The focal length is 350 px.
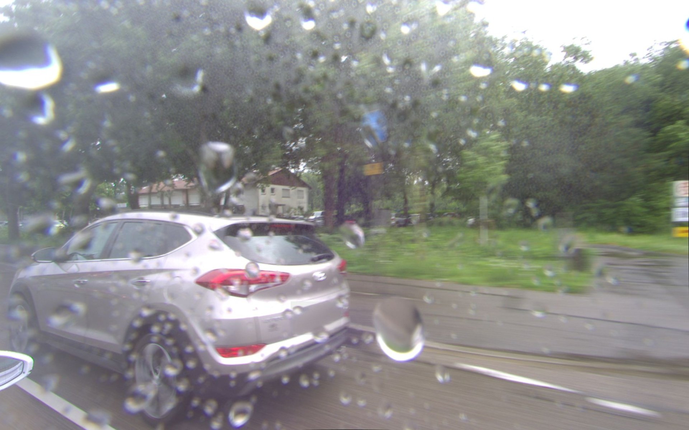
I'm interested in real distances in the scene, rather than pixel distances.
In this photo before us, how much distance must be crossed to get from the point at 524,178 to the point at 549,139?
278cm

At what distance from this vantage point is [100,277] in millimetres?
3143

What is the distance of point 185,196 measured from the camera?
206ft

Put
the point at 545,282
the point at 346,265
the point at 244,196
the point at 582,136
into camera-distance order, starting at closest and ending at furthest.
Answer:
the point at 346,265 → the point at 545,282 → the point at 582,136 → the point at 244,196

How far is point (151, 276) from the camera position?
2.70m

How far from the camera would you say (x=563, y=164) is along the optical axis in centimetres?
2199

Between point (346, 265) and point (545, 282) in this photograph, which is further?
point (545, 282)

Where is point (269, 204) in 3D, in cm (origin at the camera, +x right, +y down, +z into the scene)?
(-1169, -252, 5454)

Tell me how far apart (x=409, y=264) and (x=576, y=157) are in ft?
65.3

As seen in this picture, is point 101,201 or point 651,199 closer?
point 651,199

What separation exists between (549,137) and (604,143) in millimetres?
3134

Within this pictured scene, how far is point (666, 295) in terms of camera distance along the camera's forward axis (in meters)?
6.68

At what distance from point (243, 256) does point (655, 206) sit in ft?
83.6

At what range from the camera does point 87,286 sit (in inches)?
127

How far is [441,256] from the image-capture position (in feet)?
34.7

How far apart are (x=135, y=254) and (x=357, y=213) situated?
5836 cm

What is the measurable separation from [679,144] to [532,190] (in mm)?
13815

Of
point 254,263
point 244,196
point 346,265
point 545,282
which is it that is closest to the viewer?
point 254,263

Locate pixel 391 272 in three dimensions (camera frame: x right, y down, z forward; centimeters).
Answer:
(118, 124, 890)

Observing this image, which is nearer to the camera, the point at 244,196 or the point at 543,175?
the point at 543,175

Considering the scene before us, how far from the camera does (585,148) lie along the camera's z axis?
21.0 metres

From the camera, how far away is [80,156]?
58.7ft

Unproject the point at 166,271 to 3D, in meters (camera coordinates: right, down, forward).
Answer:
(-1.42, 0.38, 2.81)
